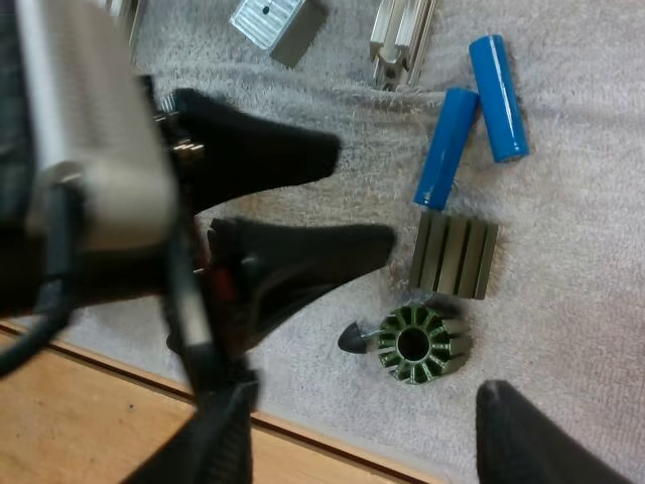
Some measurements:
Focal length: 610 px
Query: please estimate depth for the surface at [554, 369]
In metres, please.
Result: 0.314 m
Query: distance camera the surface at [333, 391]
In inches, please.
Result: 14.5 in
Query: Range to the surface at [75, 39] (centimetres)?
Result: 15.4 cm
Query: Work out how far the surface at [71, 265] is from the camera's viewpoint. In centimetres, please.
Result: 11.7 cm
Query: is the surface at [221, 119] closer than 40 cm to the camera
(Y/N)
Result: Y
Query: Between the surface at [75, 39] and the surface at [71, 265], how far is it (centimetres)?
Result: 6.8 cm
